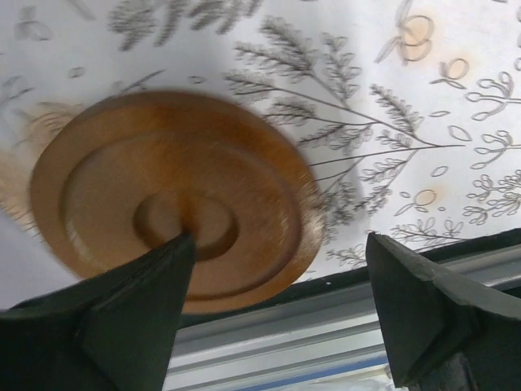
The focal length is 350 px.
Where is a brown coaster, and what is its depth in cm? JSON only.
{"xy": [165, 164], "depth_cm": 12.1}
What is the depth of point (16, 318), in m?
0.052
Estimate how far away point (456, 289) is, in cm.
8.5
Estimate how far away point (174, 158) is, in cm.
11.9
